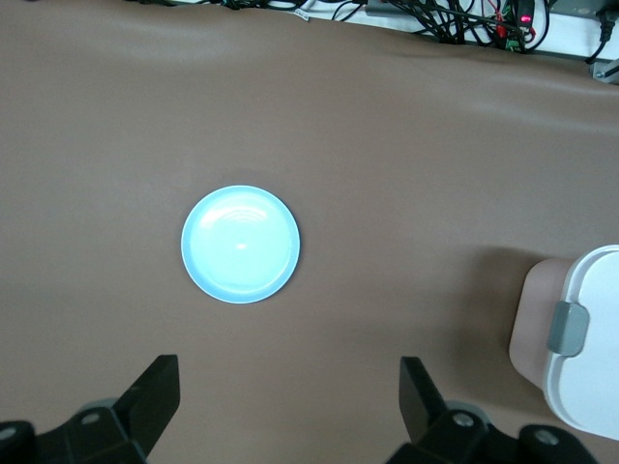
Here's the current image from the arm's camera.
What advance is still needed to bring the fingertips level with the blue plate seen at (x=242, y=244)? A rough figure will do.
Around 0.44 metres
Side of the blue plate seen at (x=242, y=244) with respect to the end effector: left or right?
Left
